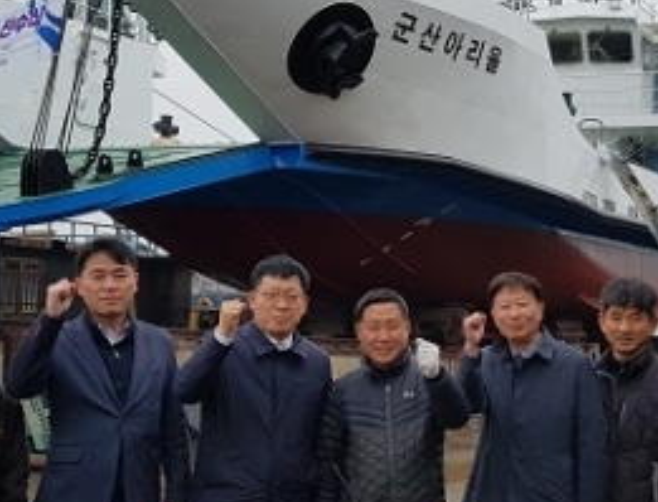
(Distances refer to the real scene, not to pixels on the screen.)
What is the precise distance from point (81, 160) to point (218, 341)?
29.6ft

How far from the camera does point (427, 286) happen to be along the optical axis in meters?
13.2

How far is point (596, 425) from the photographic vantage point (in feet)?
12.4

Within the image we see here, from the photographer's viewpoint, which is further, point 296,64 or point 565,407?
point 296,64

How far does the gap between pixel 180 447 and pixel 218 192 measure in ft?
26.7

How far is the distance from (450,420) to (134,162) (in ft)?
26.0

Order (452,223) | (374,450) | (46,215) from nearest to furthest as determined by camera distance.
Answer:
(374,450) < (46,215) < (452,223)

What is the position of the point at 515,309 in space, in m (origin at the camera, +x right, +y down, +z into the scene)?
(0.60, 0.19, 3.82)

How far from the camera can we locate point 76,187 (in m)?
10.3

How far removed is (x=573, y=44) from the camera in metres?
18.0

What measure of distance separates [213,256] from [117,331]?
941cm

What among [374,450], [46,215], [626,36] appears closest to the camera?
[374,450]

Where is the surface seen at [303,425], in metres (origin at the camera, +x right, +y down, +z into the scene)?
(-0.08, 0.55, 3.78)

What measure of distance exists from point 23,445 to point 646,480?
6.35 ft

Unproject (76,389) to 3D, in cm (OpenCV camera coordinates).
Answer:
(-78, 43, 374)

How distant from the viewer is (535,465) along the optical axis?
3752 mm

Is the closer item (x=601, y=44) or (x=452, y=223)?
(x=452, y=223)

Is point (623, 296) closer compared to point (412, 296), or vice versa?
point (623, 296)

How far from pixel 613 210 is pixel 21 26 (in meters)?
8.08

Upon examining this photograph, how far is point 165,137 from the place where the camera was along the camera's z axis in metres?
18.0

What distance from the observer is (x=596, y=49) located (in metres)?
17.8

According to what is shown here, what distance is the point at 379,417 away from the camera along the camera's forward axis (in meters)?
3.77

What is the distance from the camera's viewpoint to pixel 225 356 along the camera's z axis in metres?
3.77
